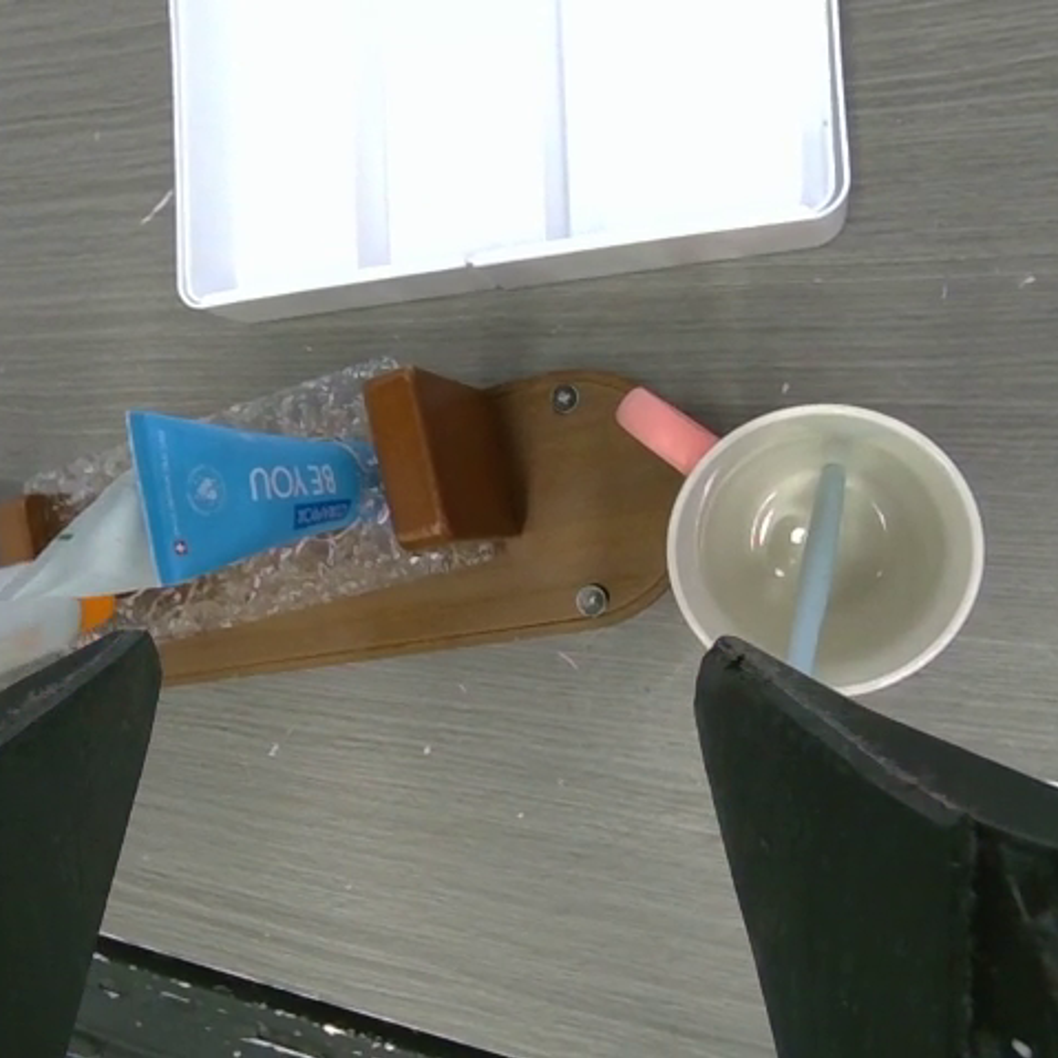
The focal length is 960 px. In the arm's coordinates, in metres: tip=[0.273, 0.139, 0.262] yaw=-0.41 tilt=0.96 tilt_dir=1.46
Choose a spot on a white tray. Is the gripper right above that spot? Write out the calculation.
White tray: at (438, 144)
Spot straight below the gripper: (660, 606)
Offset right in the image ~ -0.094 m
Offset up in the image ~ 0.196 m
Image right, in the arm's axes = (cos(yaw), sin(yaw)) = (cos(-0.41), sin(-0.41)) = (0.917, -0.399)
Image up, in the arm's axes = (-sin(yaw), cos(yaw)) = (0.399, 0.917)
Move = offset right * image right + offset up * image up = -0.094 * (0.917, -0.399) + 0.196 * (0.399, 0.917) = (-0.008, 0.217) m
New position = tip + move = (0.273, 0.139) + (-0.008, 0.217) = (0.265, 0.356) m
Length of the move = sqrt((-0.008)**2 + 0.217**2) = 0.217 m
Lined up (within 0.02 m)? 0.217 >= 0.02, so no
